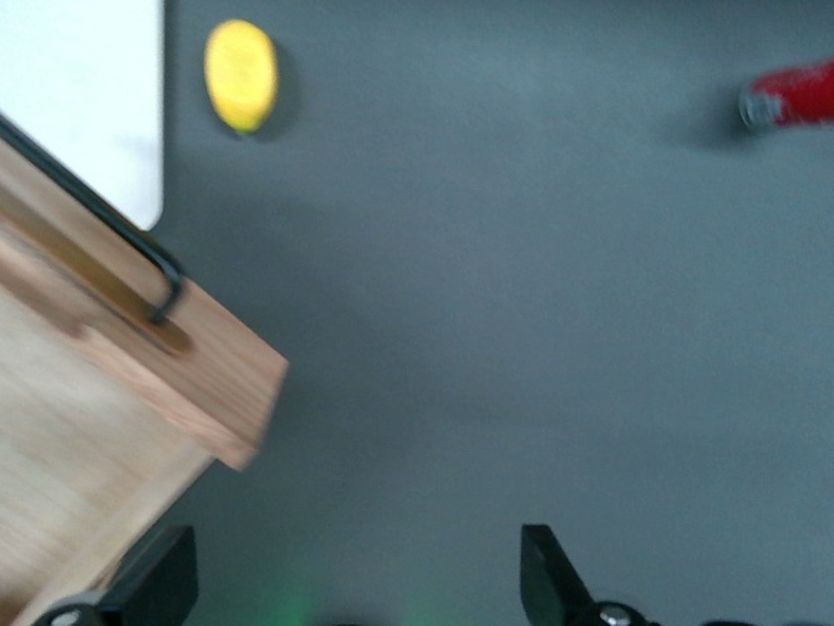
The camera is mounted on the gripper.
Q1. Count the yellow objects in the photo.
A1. One

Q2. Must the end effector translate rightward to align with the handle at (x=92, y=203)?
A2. no

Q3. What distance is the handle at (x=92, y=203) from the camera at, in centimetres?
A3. about 24.9cm

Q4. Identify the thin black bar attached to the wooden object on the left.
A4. It is a handle.

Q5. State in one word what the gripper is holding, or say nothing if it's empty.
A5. Nothing

